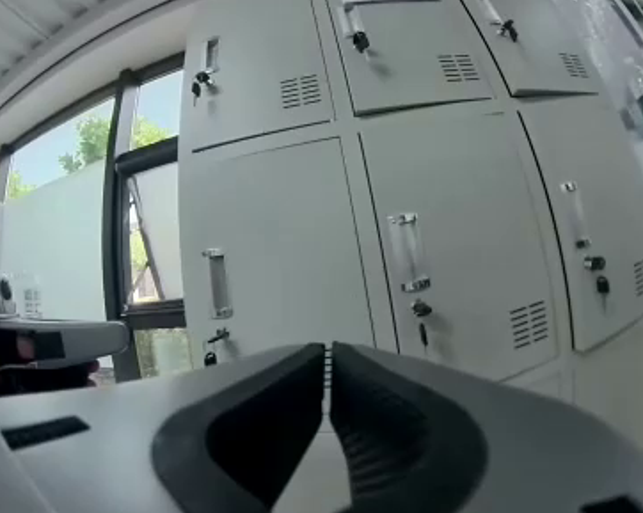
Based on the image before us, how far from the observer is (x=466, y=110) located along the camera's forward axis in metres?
0.370

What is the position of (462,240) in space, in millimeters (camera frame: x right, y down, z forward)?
(206, -19, 365)

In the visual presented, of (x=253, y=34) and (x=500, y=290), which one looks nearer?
(x=500, y=290)

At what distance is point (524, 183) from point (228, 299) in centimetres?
50.2

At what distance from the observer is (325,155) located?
0.396m

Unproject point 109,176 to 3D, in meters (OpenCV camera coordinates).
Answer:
(-1.197, -0.407, 1.233)

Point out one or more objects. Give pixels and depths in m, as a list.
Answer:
- locker doors [448, 222]: 0.369 m

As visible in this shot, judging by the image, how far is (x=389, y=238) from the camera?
0.379m

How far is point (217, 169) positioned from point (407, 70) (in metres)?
0.372

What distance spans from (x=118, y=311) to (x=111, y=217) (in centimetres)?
49.7

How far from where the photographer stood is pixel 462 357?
1.175ft

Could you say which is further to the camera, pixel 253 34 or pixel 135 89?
pixel 135 89

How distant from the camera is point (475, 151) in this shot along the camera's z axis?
1.204ft

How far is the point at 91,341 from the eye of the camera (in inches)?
6.52

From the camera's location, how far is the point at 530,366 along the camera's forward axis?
0.344m

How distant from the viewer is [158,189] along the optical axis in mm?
1311

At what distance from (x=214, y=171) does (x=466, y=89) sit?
1.506 ft

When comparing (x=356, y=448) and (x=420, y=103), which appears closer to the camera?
(x=356, y=448)
